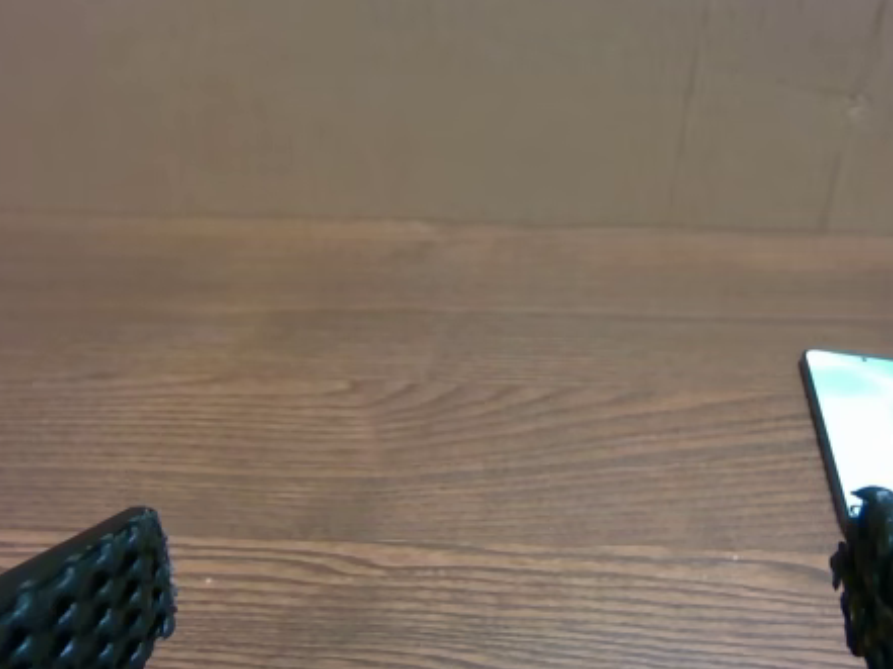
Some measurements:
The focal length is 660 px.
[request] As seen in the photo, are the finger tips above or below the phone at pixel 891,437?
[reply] below
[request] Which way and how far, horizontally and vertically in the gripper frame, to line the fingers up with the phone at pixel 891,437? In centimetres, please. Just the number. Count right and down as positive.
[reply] [21.8, 14.3]
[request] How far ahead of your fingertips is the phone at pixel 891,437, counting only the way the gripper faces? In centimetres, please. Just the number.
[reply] 21.4
